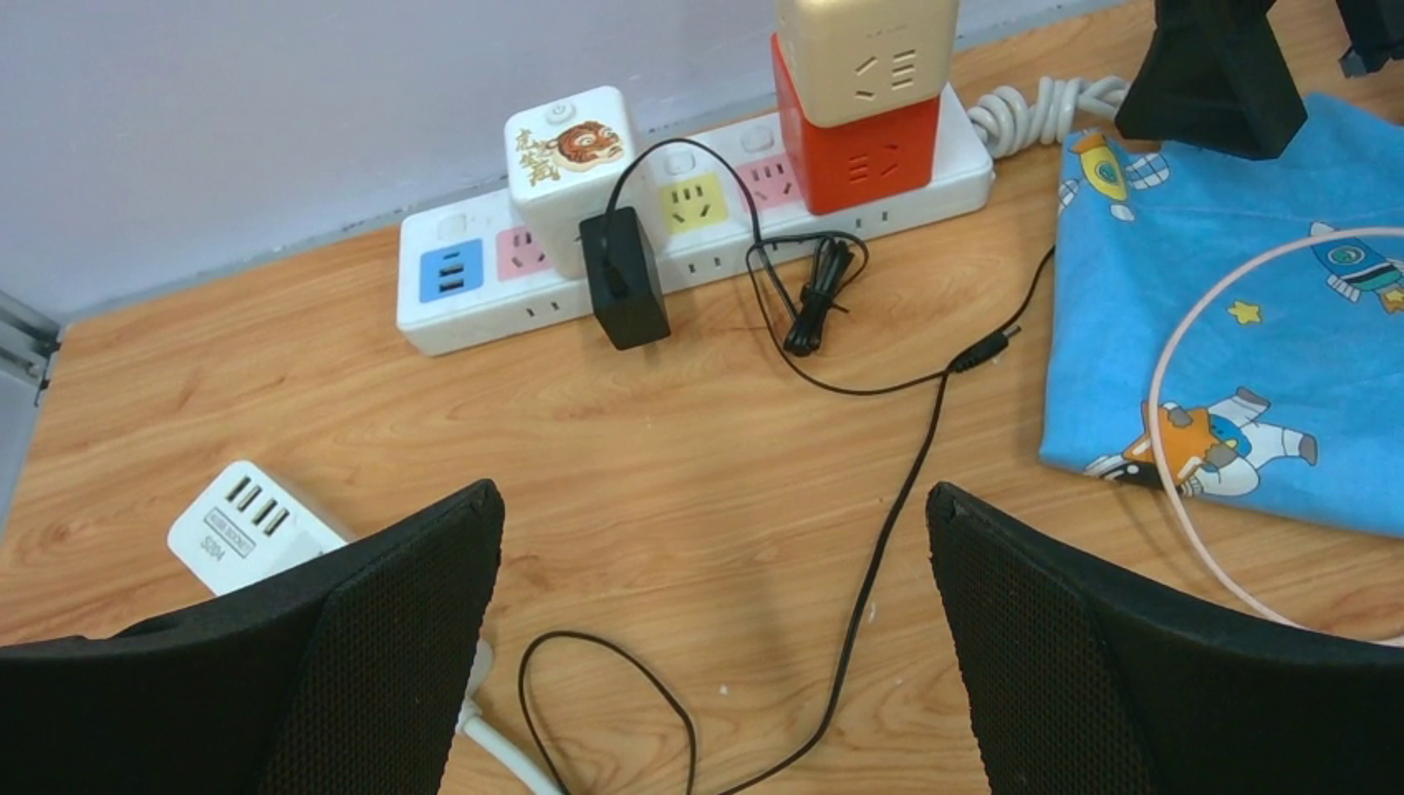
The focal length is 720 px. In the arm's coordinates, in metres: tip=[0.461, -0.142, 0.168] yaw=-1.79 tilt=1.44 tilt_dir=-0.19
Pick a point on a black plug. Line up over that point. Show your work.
Black plug: at (621, 272)
Where the gripper would land: (791, 659)
Error right in the picture ≈ -0.056 m
Error up in the picture ≈ 0.138 m
Picture right, in the arm's axes = (cos(yaw), sin(yaw)) = (cos(-1.79), sin(-1.79)) = (-0.217, -0.976)
Picture up, in the arm's axes = (-sin(yaw), cos(yaw)) = (0.976, -0.217)
Move = error right × picture right + error up × picture up = -0.056 × (-0.217, -0.976) + 0.138 × (0.976, -0.217) = (0.147, 0.025) m
New position = tip + move = (0.461, -0.142) + (0.147, 0.025) = (0.608, -0.117) m
Distance to move = √(0.147² + 0.025²) = 0.149 m
Lined up to begin with (within 0.02 m)? 0.149 ≥ 0.02, so no
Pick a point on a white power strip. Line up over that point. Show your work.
White power strip: at (484, 290)
Where the gripper would land: (791, 659)
Error right in the picture ≈ -0.140 m
Error up in the picture ≈ 0.171 m
Picture right, in the arm's axes = (cos(yaw), sin(yaw)) = (cos(-1.79), sin(-1.79)) = (-0.217, -0.976)
Picture up, in the arm's axes = (-sin(yaw), cos(yaw)) = (0.976, -0.217)
Move = error right × picture right + error up × picture up = -0.140 × (-0.217, -0.976) + 0.171 × (0.976, -0.217) = (0.197, 0.100) m
New position = tip + move = (0.461, -0.142) + (0.197, 0.100) = (0.658, -0.042) m
Distance to move = √(0.197² + 0.100²) = 0.221 m
Lined up to begin with (within 0.02 m)? 0.221 ≥ 0.02, so no
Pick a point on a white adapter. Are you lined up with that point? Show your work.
White adapter: at (245, 530)
Where the gripper would land: (791, 659)
Error right in the picture ≈ -0.234 m
Error up in the picture ≈ 0.052 m
Picture right, in the arm's axes = (cos(yaw), sin(yaw)) = (cos(-1.79), sin(-1.79)) = (-0.217, -0.976)
Picture up, in the arm's axes = (-sin(yaw), cos(yaw)) = (0.976, -0.217)
Move = error right × picture right + error up × picture up = -0.234 × (-0.217, -0.976) + 0.052 × (0.976, -0.217) = (0.102, 0.217) m
New position = tip + move = (0.461, -0.142) + (0.102, 0.217) = (0.563, 0.075) m
Distance to move = √(0.102² + 0.217²) = 0.240 m
Lined up (within 0.02 m)? 0.240 ≥ 0.02, so no
